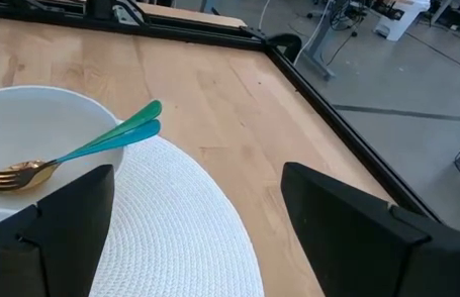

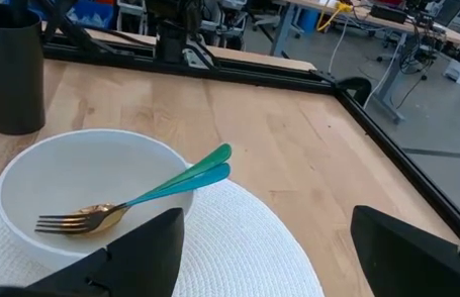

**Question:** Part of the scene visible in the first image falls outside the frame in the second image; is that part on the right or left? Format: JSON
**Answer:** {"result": "right"}

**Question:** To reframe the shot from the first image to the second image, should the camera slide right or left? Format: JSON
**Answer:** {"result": "left"}

